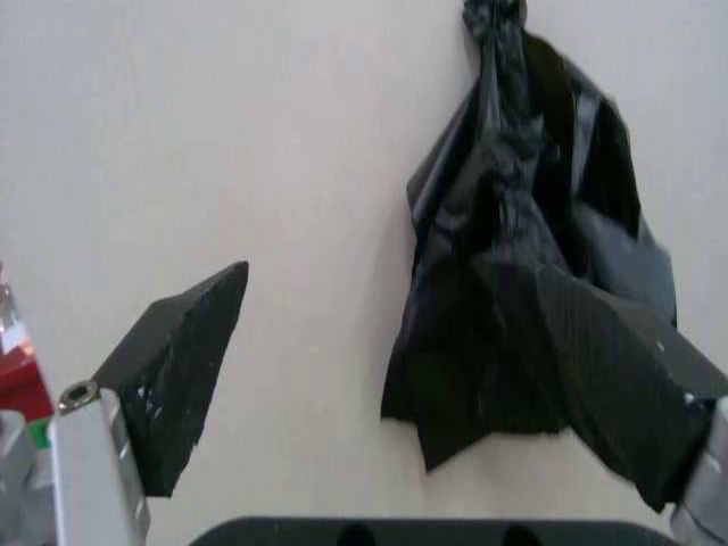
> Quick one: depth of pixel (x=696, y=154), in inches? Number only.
20.0
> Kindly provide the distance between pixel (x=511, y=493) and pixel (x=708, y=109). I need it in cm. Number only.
48.5
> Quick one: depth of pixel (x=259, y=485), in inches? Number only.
17.5
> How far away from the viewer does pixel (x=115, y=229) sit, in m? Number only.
0.357
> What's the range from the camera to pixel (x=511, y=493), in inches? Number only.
21.5
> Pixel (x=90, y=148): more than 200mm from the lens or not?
Yes.
